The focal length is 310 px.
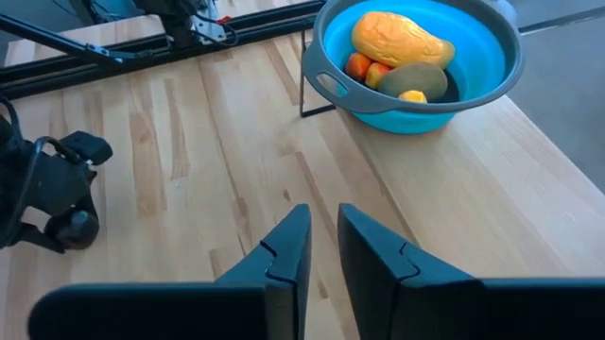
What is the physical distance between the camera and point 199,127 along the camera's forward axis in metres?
0.535

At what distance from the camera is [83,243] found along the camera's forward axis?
1.288 ft

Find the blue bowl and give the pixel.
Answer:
(492, 80)

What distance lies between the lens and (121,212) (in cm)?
45.0

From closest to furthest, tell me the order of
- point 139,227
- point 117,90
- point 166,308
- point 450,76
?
point 166,308 < point 450,76 < point 139,227 < point 117,90

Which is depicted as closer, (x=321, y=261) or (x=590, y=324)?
(x=590, y=324)

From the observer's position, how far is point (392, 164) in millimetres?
316

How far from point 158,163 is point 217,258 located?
19.2 centimetres

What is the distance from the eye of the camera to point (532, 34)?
6.743 feet

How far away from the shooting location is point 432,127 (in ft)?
1.052

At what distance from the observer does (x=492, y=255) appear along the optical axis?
0.875ft

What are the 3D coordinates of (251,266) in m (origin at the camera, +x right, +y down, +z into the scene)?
(-0.010, 0.020, 0.064)

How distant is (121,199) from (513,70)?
1.690 ft

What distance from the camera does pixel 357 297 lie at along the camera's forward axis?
0.084 meters

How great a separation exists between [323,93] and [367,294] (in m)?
0.207

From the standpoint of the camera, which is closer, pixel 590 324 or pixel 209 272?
pixel 590 324

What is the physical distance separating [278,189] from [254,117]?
15.1 cm

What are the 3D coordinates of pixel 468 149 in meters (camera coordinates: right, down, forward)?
(0.177, -0.021, 0.325)
